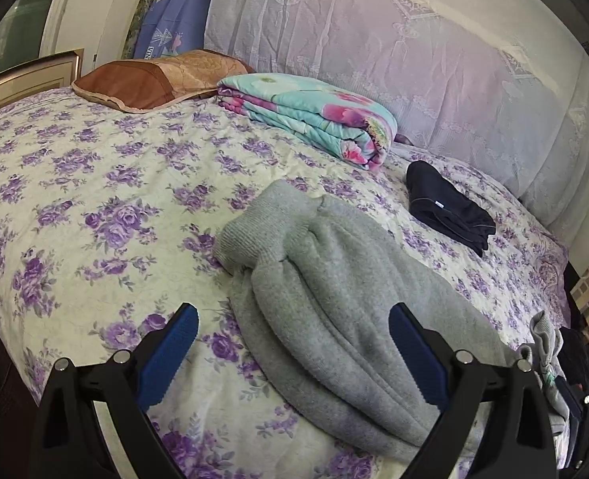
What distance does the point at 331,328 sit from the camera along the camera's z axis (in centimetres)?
13.2

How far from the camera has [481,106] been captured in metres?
0.588

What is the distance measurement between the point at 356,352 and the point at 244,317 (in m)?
0.072

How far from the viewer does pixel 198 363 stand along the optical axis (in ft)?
0.408

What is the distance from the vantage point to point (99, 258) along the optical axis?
0.472 ft

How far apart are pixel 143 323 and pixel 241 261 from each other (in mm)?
77

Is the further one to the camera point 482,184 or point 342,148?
point 482,184

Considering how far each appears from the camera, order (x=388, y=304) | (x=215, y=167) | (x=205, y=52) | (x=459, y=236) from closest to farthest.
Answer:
(x=388, y=304), (x=215, y=167), (x=459, y=236), (x=205, y=52)

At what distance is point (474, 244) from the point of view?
46.3cm

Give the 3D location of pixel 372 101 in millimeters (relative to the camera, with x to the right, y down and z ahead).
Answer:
(265, -465, 707)

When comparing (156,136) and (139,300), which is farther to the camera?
(156,136)

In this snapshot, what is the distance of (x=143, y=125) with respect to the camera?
33.5 cm

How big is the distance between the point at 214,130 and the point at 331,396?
17.39 inches

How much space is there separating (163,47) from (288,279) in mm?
1420

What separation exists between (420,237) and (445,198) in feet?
0.575

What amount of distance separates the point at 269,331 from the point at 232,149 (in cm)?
31.1

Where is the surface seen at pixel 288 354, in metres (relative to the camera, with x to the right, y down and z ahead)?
(-0.004, 0.068, 0.133)

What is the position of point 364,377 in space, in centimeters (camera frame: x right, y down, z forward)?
(4.0, 7.8, 11.9)

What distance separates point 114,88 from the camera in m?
0.373

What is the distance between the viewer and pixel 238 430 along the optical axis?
0.103 metres

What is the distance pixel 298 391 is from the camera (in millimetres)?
123

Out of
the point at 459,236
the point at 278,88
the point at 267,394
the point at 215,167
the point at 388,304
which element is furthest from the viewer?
the point at 278,88

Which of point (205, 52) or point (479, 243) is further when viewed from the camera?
point (205, 52)
